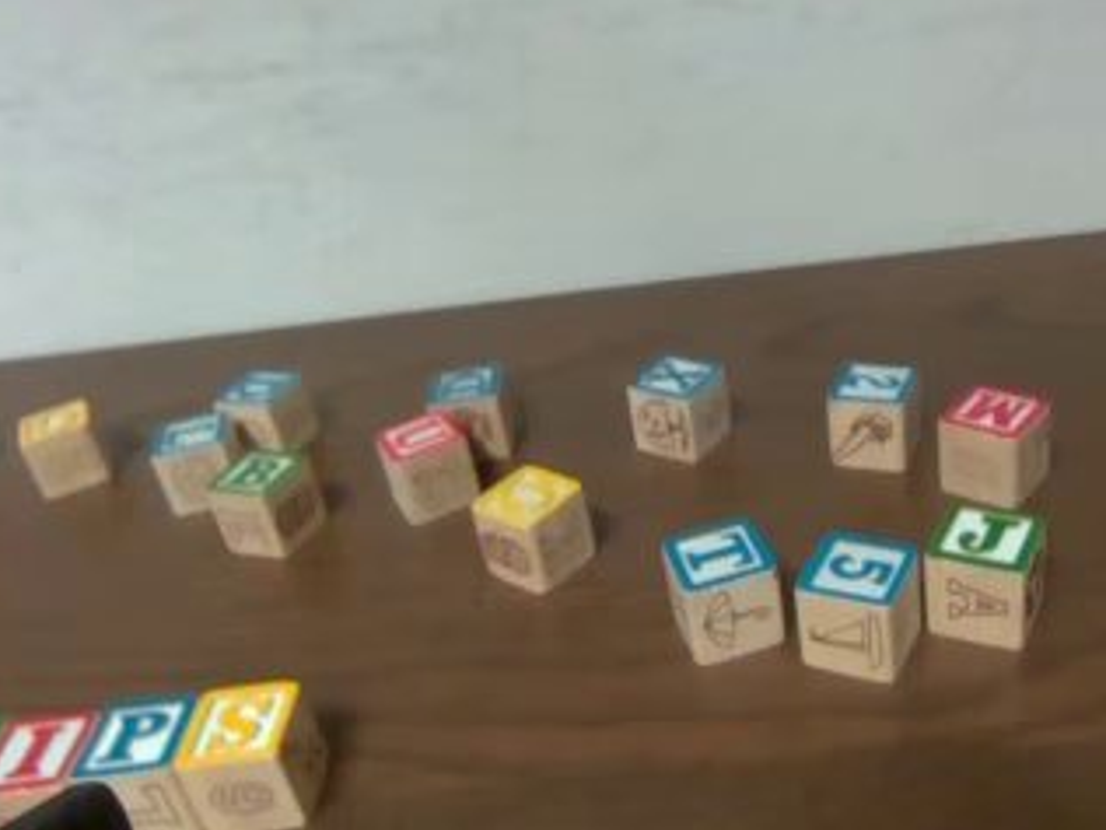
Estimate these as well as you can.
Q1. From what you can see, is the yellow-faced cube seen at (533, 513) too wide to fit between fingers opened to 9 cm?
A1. No.

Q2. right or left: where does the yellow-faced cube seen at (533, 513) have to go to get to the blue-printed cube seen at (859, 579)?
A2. right

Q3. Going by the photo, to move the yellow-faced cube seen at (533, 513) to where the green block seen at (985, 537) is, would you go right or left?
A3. right

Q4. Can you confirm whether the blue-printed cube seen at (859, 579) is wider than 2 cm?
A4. Yes.

